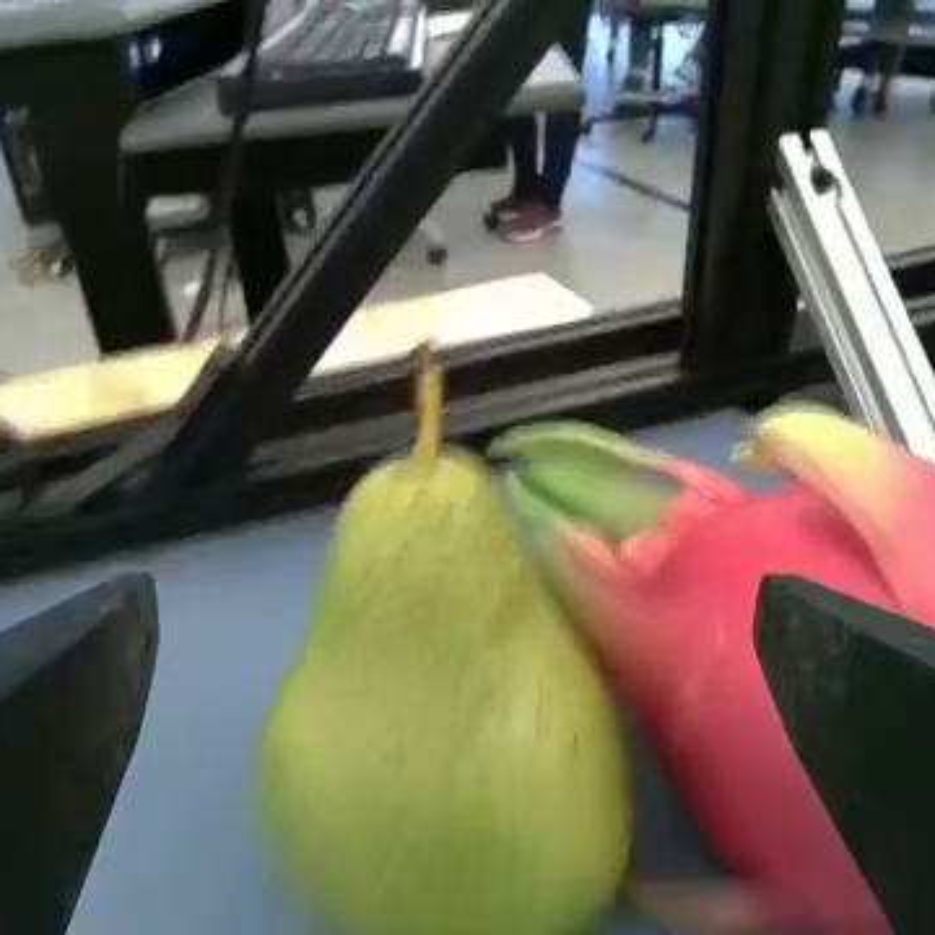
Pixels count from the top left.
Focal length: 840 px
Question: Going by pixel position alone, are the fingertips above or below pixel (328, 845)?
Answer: Above

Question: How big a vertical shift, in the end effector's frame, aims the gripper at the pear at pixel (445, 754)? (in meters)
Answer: Down by 0.041 m

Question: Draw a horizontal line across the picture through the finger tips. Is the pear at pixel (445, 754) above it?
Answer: No

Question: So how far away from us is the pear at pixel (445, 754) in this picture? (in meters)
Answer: 0.147 m

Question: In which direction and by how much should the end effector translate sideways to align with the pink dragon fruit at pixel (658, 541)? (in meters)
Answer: Right by 0.050 m

